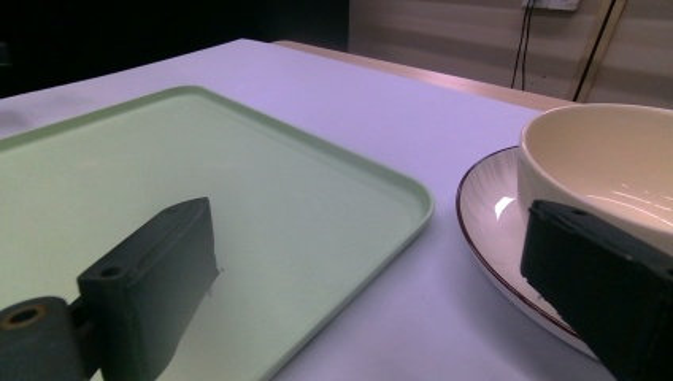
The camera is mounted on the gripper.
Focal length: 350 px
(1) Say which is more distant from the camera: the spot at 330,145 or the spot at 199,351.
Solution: The spot at 330,145.
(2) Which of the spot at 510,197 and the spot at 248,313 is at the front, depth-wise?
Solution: The spot at 248,313.
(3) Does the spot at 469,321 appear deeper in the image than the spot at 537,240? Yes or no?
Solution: Yes.
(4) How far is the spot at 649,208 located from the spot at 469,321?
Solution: Around 5.5 inches.
